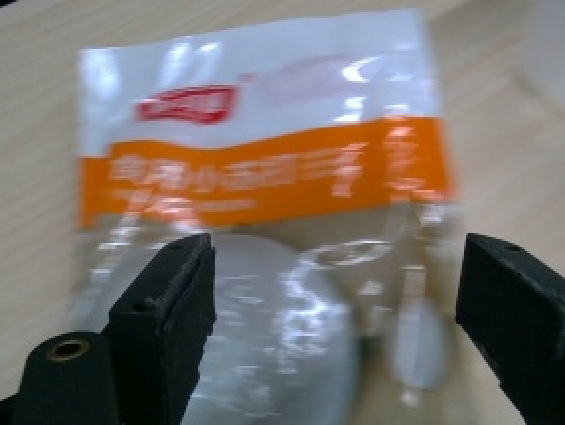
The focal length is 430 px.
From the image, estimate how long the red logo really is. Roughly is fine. Roughly 4 cm.
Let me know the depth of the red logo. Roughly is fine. Roughly 19 cm.
